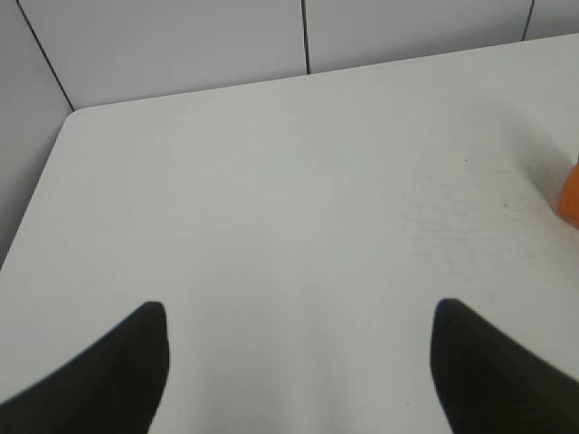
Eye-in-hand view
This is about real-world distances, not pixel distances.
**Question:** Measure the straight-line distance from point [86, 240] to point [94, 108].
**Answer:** About 30 centimeters apart.

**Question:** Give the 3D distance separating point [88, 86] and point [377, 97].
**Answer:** About 44 centimeters apart.

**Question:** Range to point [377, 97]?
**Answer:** Point [377, 97] sits about 65 centimeters away.

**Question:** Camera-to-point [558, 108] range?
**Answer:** Somewhere near 59 centimeters.

